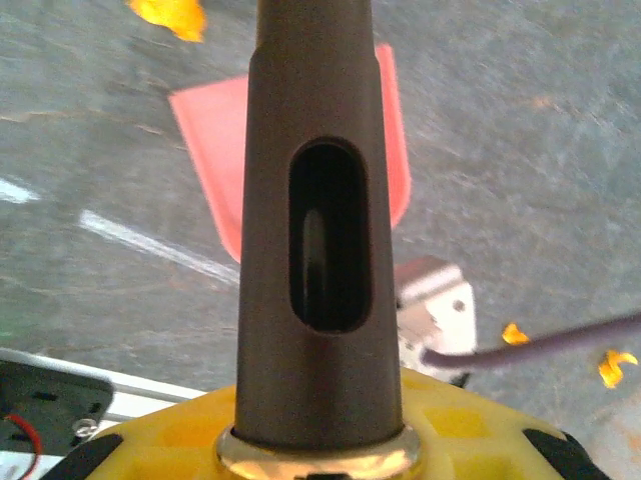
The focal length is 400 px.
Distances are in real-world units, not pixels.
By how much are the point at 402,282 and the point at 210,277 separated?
15.3 centimetres

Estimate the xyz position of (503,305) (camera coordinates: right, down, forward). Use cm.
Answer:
(20.4, 7.0, 42.6)

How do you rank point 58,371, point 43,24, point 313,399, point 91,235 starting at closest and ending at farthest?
point 313,399
point 43,24
point 91,235
point 58,371

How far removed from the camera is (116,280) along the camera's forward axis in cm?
27.0

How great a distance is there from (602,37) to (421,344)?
1.063 feet

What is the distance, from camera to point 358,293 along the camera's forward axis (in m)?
0.061

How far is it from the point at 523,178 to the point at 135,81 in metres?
0.325

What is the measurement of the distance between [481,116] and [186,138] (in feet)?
0.747

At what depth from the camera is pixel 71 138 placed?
0.226 meters

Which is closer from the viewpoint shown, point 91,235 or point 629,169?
point 91,235

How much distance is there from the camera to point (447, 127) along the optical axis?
1.013ft

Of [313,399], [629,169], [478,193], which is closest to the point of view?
[313,399]

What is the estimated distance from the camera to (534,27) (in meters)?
0.298

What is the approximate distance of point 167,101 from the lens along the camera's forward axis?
23.5cm

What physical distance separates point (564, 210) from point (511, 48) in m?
0.183

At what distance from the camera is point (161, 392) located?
0.322 m

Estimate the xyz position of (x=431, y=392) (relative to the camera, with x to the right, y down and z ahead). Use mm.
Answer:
(22, 29, 75)

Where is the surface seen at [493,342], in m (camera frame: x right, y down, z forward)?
(0.204, 0.116, 0.449)

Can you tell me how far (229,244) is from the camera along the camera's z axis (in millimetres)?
271

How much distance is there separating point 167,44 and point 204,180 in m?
0.081

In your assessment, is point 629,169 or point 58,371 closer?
point 58,371

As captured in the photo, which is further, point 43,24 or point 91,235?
point 91,235

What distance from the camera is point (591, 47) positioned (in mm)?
324
